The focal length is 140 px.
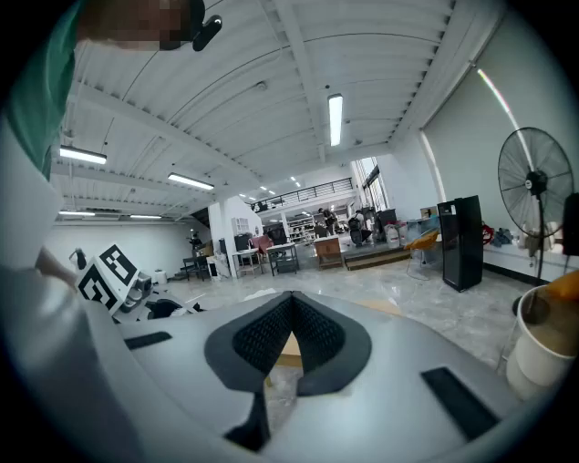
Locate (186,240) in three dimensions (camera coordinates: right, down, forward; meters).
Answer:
(-4.972, 0.469, 5.787)

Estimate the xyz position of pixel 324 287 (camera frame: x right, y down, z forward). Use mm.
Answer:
(645, 1058, 2457)

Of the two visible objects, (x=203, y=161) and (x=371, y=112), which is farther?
(x=203, y=161)

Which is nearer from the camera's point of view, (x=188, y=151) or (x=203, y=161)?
(x=188, y=151)

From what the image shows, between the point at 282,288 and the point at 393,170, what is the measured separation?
4438 millimetres

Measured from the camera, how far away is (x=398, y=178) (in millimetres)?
3153

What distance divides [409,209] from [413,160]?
1294 millimetres

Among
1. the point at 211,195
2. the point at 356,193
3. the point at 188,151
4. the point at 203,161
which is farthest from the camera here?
the point at 356,193

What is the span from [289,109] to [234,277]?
15.761 ft

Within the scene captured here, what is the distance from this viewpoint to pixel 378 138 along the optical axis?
9.037 ft

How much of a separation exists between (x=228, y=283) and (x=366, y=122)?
534.1cm

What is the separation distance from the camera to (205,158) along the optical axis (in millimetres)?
2502

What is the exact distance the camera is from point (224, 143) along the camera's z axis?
223.1cm

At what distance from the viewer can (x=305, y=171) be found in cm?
373.8

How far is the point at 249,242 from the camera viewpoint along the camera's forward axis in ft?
14.948

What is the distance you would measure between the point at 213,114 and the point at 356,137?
305.2 centimetres

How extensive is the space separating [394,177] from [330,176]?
3.165 metres

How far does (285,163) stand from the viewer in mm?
3621

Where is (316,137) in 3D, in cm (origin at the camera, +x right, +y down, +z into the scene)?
(55.9, -193.6, 244.1)

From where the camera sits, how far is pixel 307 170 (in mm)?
3718

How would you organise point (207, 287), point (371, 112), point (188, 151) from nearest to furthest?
point (371, 112), point (188, 151), point (207, 287)

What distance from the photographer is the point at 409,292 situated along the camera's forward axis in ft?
4.734

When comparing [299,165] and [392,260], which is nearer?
[392,260]
